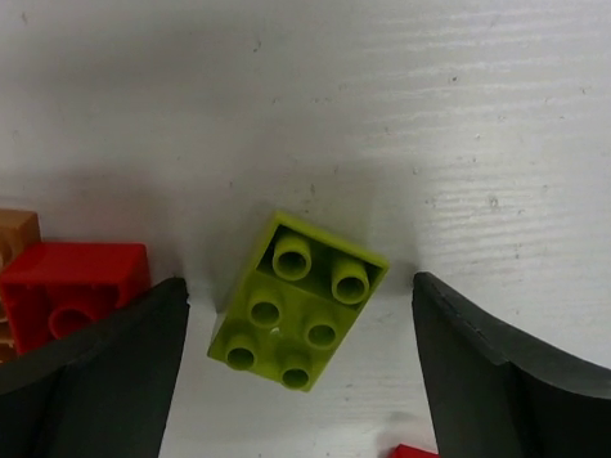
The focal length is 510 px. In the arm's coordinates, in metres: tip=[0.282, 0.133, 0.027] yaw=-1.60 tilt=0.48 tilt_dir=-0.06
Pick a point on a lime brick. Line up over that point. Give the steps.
Lime brick: at (299, 315)
Where the gripper would land: (300, 285)
Error right in the picture ≈ 0.000 m
Error up in the picture ≈ 0.000 m
Picture right, in the arm's axes = (cos(yaw), sin(yaw)) = (cos(-1.60), sin(-1.60)) = (-0.029, -1.000)
Picture up, in the arm's axes = (-sin(yaw), cos(yaw)) = (1.000, -0.029)
Move = error right × picture right + error up × picture up = 0.000 × (-0.029, -1.000) + 0.000 × (1.000, -0.029) = (0.000, 0.000) m
Target = tip + move = (0.282, 0.133) + (0.000, 0.000) = (0.282, 0.133) m
Length of the move = √(0.000² + 0.000²) = 0.000 m
Already lined up (within 0.02 m)? 0.000 < 0.02, so yes
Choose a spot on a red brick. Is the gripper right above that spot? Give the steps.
Red brick: at (70, 288)
Where the gripper would land: (300, 285)
Error right in the picture ≈ -0.058 m
Error up in the picture ≈ 0.009 m
Picture right, in the arm's axes = (cos(yaw), sin(yaw)) = (cos(-1.60), sin(-1.60)) = (-0.029, -1.000)
Picture up, in the arm's axes = (-sin(yaw), cos(yaw)) = (1.000, -0.029)
Move = error right × picture right + error up × picture up = -0.058 × (-0.029, -1.000) + 0.009 × (1.000, -0.029) = (0.011, 0.058) m
Target = tip + move = (0.282, 0.133) + (0.011, 0.058) = (0.293, 0.191) m
Length of the move = √(0.011² + 0.058²) = 0.059 m
Lined up (within 0.02 m)? 0.059 ≥ 0.02, so no
